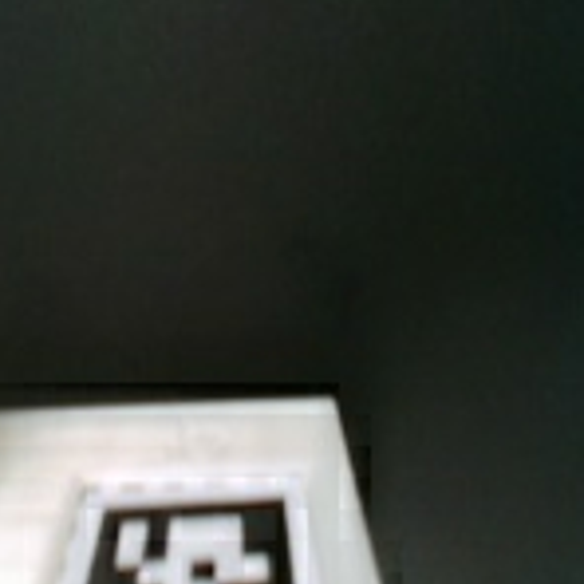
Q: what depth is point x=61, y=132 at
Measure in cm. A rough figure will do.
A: 9 cm from the camera.
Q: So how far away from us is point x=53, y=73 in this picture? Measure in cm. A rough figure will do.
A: Roughly 9 cm.
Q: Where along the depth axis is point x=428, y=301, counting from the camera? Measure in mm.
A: About 98 mm.
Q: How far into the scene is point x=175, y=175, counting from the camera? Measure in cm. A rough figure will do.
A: Looks like 9 cm.
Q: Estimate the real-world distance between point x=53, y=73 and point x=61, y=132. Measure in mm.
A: Around 5 mm.
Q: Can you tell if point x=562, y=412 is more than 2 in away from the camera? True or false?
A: True
